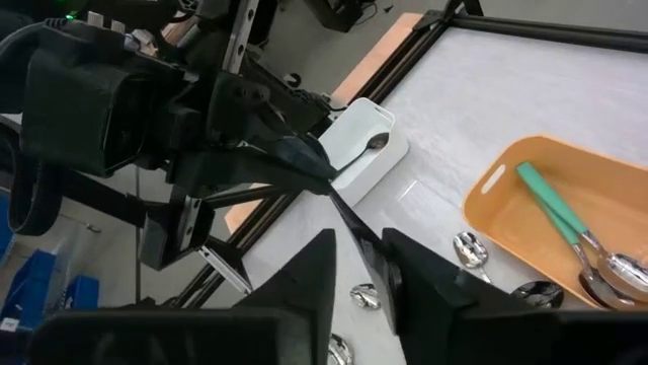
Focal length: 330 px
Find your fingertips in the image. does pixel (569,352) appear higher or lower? lower
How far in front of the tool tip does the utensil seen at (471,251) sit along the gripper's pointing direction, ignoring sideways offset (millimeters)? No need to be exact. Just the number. 293
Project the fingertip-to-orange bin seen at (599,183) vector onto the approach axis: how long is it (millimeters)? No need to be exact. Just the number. 261
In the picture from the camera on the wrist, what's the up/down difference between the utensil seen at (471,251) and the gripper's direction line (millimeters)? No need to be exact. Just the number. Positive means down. 189
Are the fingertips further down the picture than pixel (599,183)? yes
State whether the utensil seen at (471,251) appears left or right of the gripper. right
